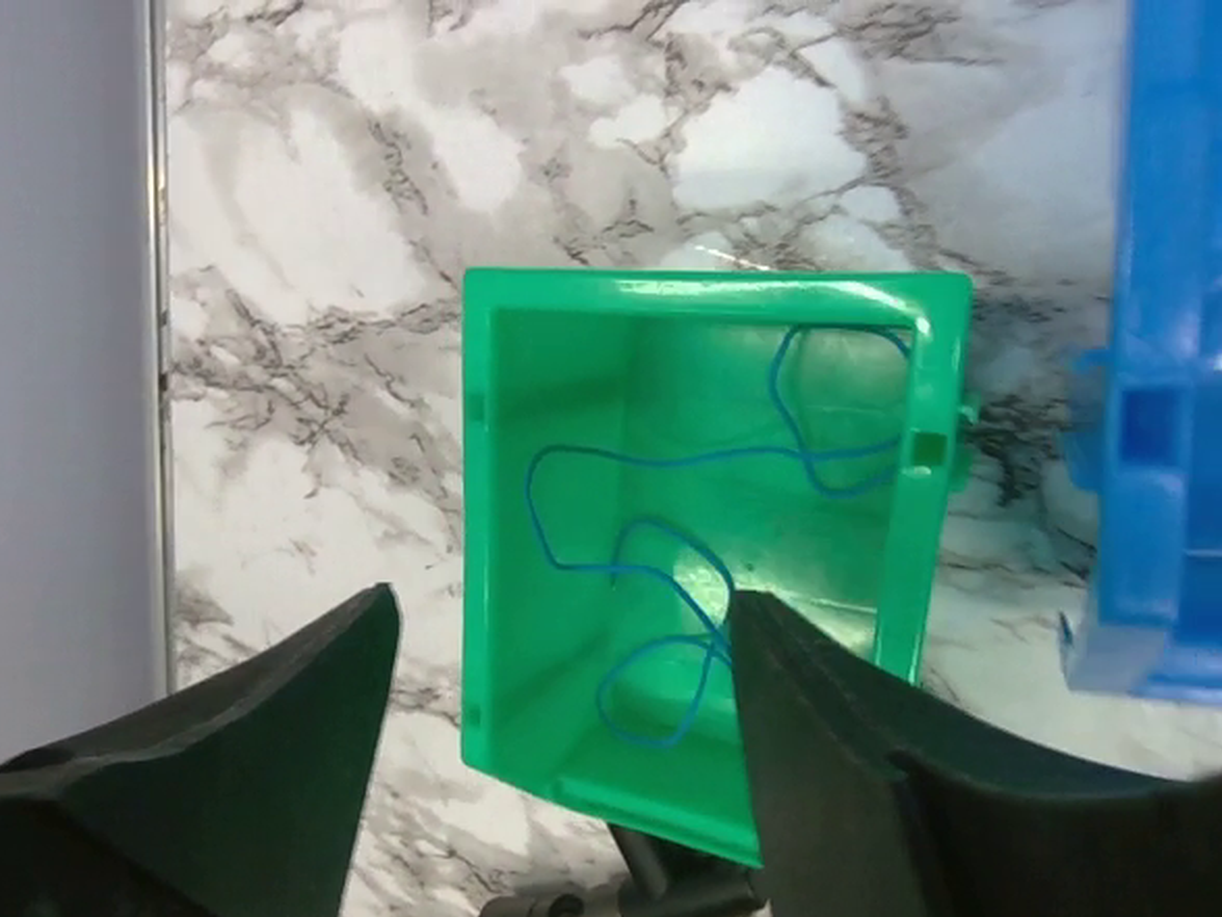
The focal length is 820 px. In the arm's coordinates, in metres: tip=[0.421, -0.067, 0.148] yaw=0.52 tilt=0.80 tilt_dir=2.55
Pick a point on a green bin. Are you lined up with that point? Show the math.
Green bin: at (655, 369)
Spot straight below the gripper: (750, 502)
Offset right in the image ≈ -0.032 m
Offset up in the image ≈ 0.043 m
Image right, in the arm's axes = (cos(yaw), sin(yaw)) = (cos(0.52), sin(0.52)) = (0.868, 0.497)
Image up, in the arm's axes = (-sin(yaw), cos(yaw)) = (-0.497, 0.868)
Move = offset right × image right + offset up × image up = -0.032 × (0.868, 0.497) + 0.043 × (-0.497, 0.868) = (-0.049, 0.021) m
Goal = tip + move = (0.421, -0.067) + (-0.049, 0.021) = (0.372, -0.046) m
Distance to move = √((-0.049)² + 0.021²) = 0.053 m
Lined up (within 0.02 m)? 0.053 ≥ 0.02, so no
